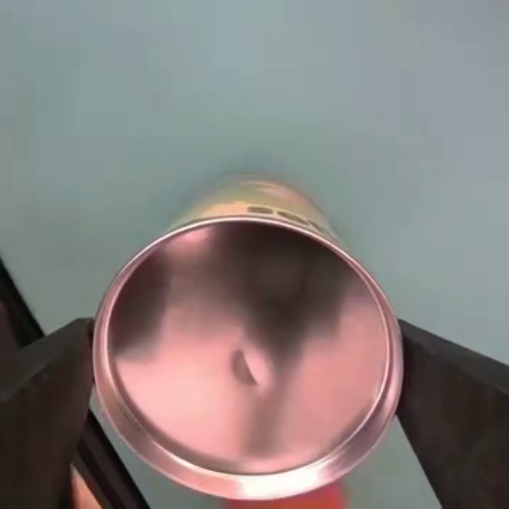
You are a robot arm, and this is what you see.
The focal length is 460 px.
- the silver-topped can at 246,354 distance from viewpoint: 0.11 meters
